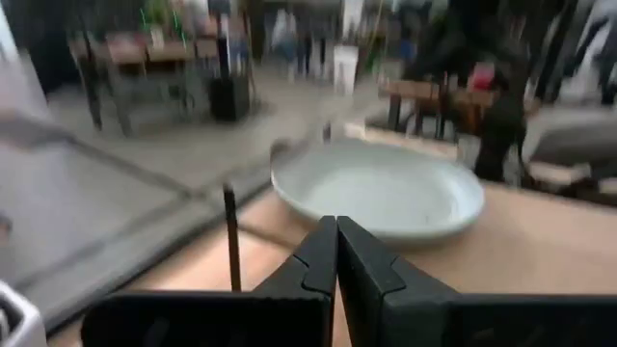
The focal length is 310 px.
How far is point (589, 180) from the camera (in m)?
0.60
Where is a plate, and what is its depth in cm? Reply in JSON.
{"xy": [410, 194], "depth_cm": 32.8}
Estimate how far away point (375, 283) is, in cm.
6.3
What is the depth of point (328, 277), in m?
0.06
